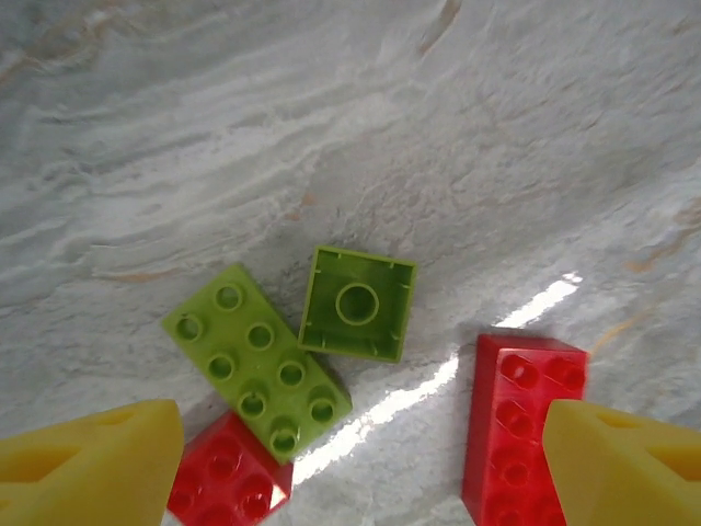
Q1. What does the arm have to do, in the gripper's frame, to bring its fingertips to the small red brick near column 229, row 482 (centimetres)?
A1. Left: 4.1 cm; down: 4.9 cm; forward: 2.2 cm

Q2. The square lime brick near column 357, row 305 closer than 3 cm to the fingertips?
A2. Nope

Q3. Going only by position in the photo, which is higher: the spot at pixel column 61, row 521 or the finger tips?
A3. The finger tips

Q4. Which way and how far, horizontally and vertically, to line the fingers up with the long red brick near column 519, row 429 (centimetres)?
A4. Right: 5.2 cm; down: 3.8 cm

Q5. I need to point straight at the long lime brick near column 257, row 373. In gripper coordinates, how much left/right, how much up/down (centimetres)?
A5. Left: 3.4 cm; down: 2.2 cm

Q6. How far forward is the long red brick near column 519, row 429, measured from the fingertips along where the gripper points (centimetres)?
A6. 3.5 cm

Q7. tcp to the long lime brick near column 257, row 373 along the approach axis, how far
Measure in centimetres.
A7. 4.3 cm

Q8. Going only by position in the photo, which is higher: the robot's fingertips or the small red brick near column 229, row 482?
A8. The robot's fingertips

